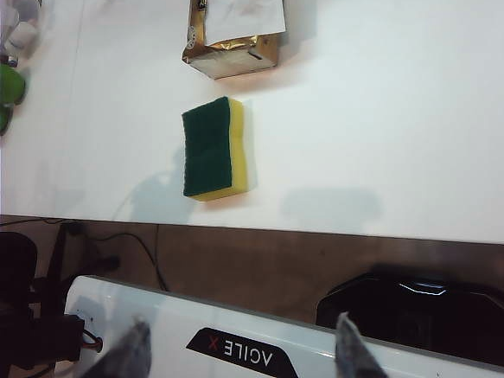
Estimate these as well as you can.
The distance between the lens and the sponge at [213, 126] is 17.0 inches.
Along where the gripper points, the separation between its tips and the box at [251, 54] is 13.6 inches.
To grasp the sponge at [213, 126], the jaws have to slide left.
